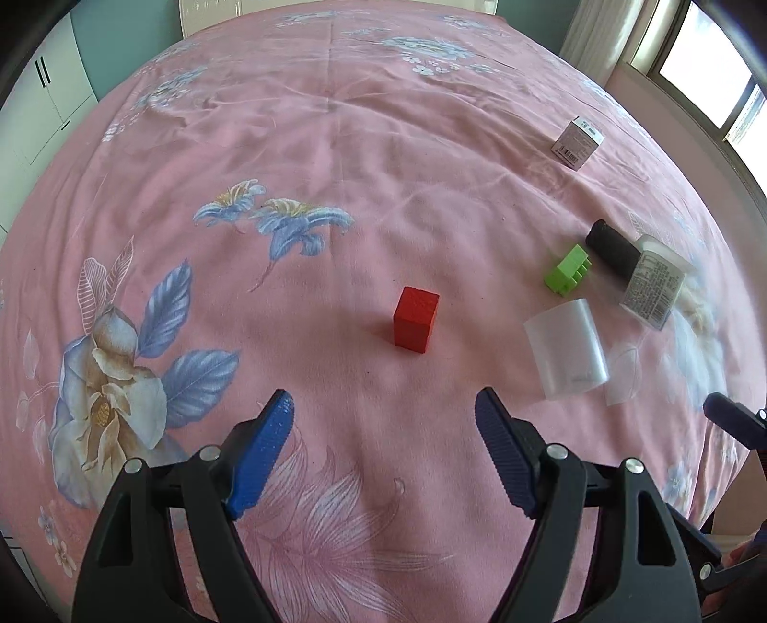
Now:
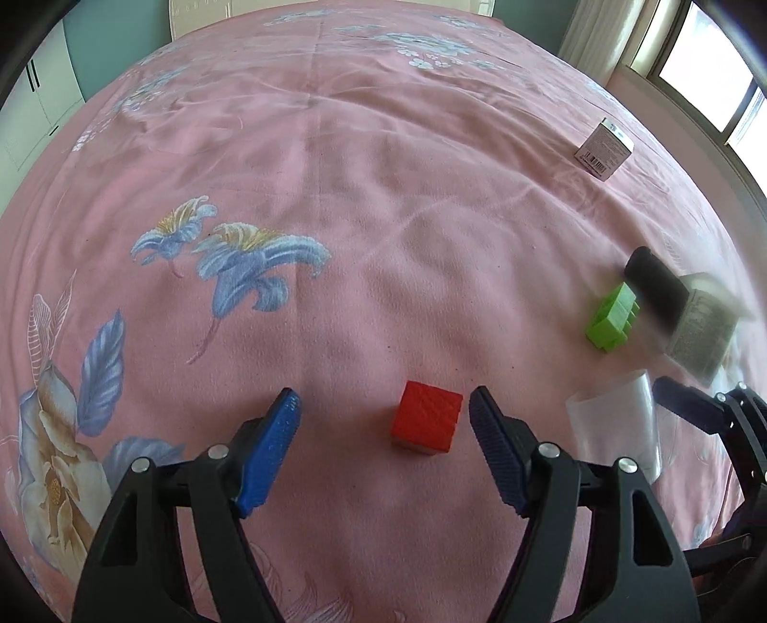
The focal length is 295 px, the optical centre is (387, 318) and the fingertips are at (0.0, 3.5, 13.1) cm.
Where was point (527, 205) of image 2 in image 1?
[500, 189]
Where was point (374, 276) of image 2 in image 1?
[383, 234]
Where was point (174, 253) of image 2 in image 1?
[233, 218]
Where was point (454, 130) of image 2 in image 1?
[447, 130]
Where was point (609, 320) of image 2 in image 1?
[559, 269]
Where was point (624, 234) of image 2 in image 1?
[589, 212]
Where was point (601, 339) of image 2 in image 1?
[556, 285]
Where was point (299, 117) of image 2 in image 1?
[322, 120]
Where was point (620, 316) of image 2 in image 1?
[570, 267]
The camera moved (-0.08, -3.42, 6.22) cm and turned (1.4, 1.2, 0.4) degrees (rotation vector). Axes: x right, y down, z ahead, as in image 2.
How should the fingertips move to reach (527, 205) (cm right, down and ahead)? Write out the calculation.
Match in image 1: (500, 189)
Lens distortion: large, but it has little effect on this depth
Corrected for the turn = (500, 189) rotated by (-1.4, -1.2, -0.4) degrees = (491, 198)
Parallax in x = 491 - 527 = -36 px
Pixels from centre = 491 - 387 = 104 px
Depth = (focal length * move right - pixels from centre * move ahead) / parallax = (295 * (-0.08) - 104 * 6.22) / (-36) = (-23.6 - 646.88) / (-36) = -670.48 / (-36) = 18.6 cm
Right of the camera: about 10.2 cm
Down from the camera: about -8.2 cm
From the fingertips = (right, down, depth) - fingertips = (10.2, -8.2, 18.6) - (0.0, 3.5, 13.1) = (10.2, -11.7, 5.5) cm
Would closing now pinch that exact spot? no
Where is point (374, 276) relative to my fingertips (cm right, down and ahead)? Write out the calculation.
Match in image 1: (383, 234)
Lens distortion: too large to triangulate
Depth: about 14.6 cm
Right of the camera = (x - centre x) * depth / focal length = (374 - 387) * 14.6 / 295 = -0.6 cm
Down from the camera = (y - centre y) * depth / focal length = (276 - 318) * 14.6 / 295 = -2.1 cm
From the fingertips = (right, down, depth) - fingertips = (-0.6, -2.1, 14.6) - (0.0, 3.5, 13.1) = (-0.6, -5.6, 1.5) cm
Would closing now pinch that exact spot? no
